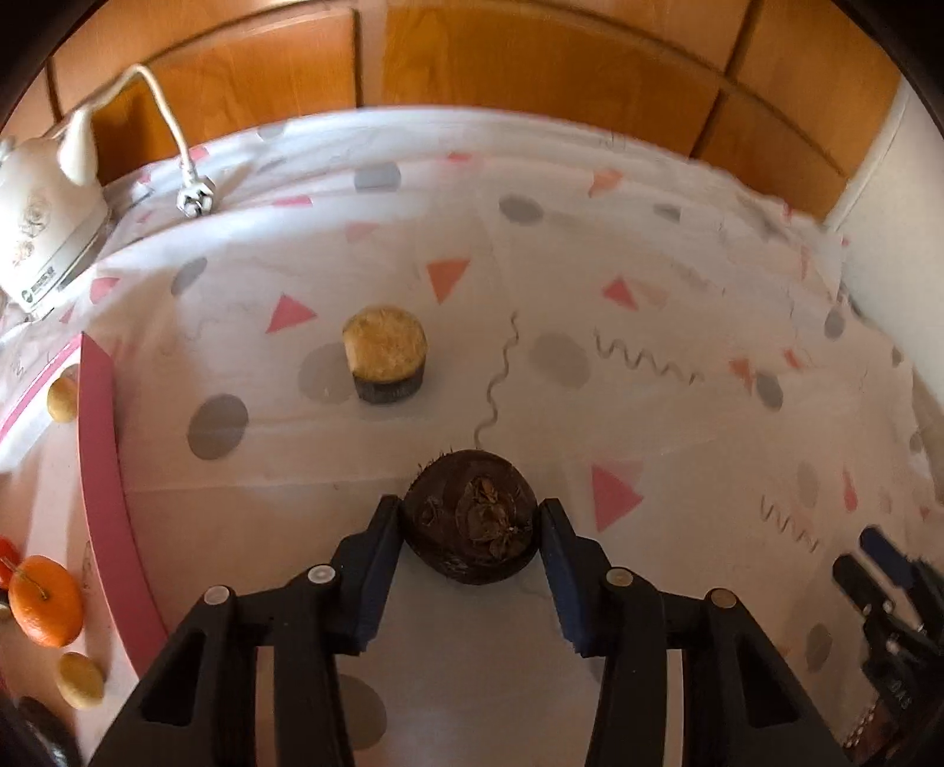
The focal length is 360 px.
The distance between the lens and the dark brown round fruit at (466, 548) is 99 mm.
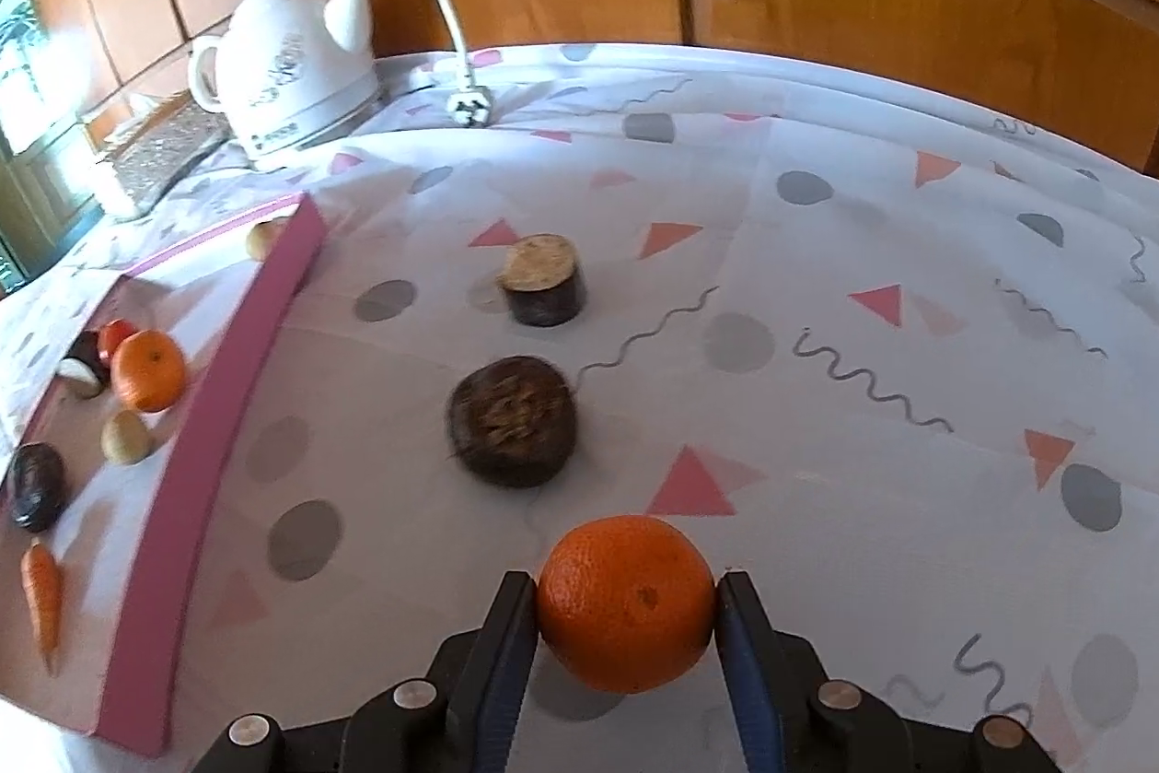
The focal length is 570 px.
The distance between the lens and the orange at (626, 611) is 104 mm.
